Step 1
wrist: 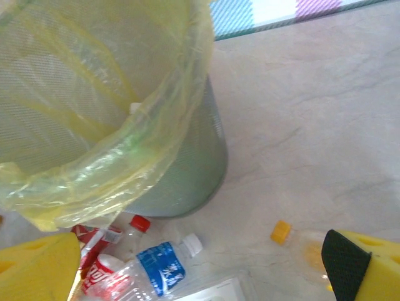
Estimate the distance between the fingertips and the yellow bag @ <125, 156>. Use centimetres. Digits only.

9.4

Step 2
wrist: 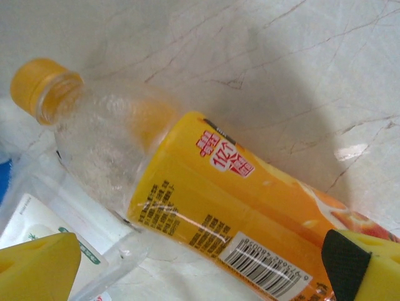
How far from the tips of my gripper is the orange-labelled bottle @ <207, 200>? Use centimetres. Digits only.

1.6

